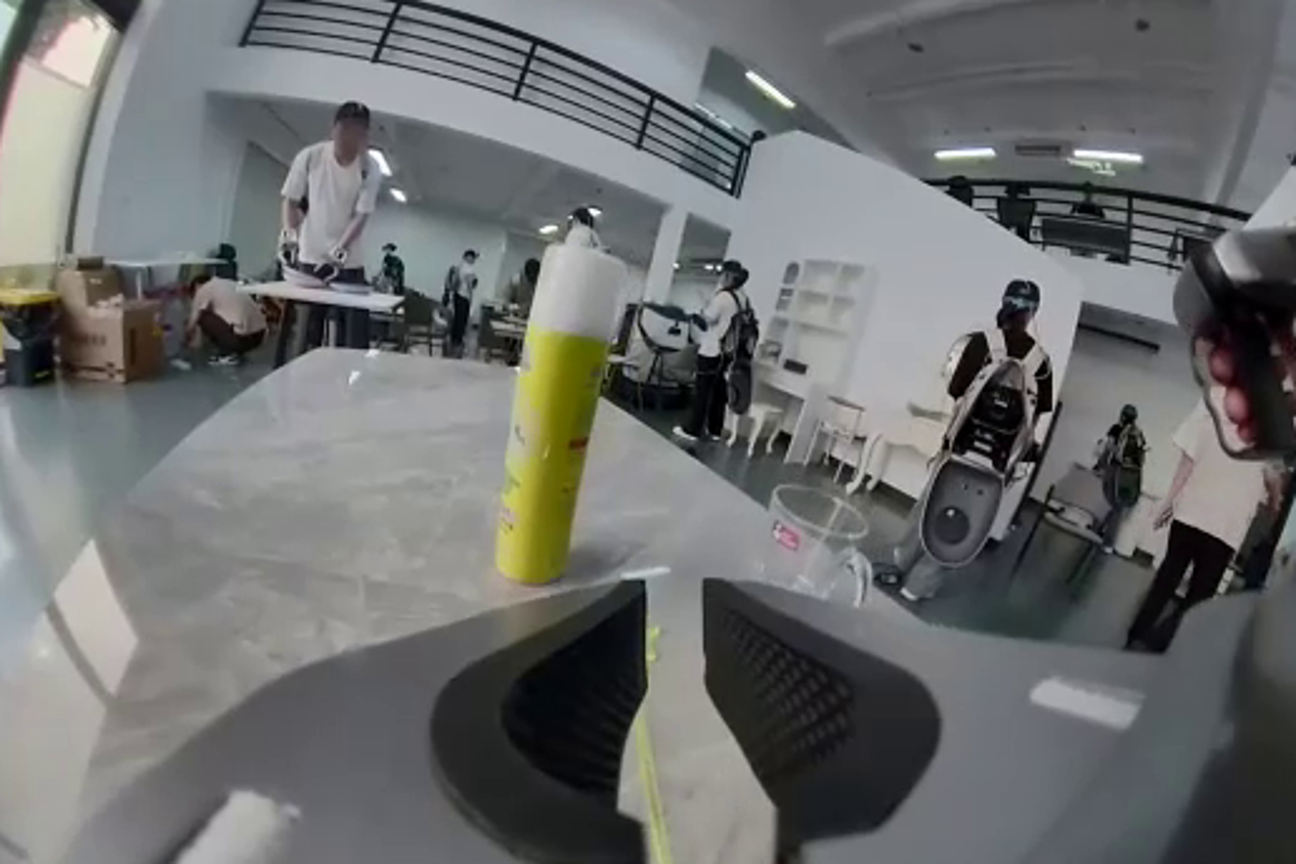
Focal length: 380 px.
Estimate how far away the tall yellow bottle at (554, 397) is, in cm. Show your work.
True span ≈ 5.2 cm
Edges: (515, 389), (596, 407)
Span in the image = sqrt((596 - 515)^2 + (407 - 389)^2) = 83 px
Distance = focal length * true span / span in the image = 380 * 5.2 / 83 = 23.8 cm
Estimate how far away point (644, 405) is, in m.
3.853
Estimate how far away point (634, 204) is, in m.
4.711
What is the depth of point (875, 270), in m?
3.096
